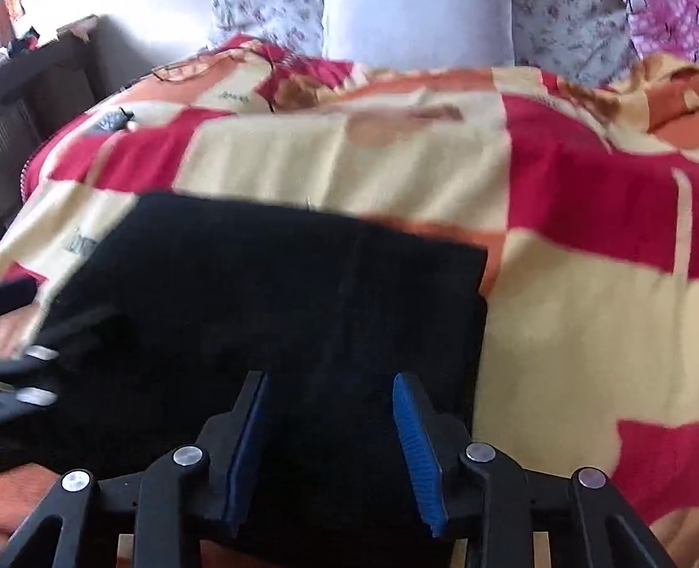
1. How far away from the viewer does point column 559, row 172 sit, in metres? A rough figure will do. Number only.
0.19
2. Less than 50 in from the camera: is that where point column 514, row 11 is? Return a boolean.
true
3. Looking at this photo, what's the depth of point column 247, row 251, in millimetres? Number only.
157
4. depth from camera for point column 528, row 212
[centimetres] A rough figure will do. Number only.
20
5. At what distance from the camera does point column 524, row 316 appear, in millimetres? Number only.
179
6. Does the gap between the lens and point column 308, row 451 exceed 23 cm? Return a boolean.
false
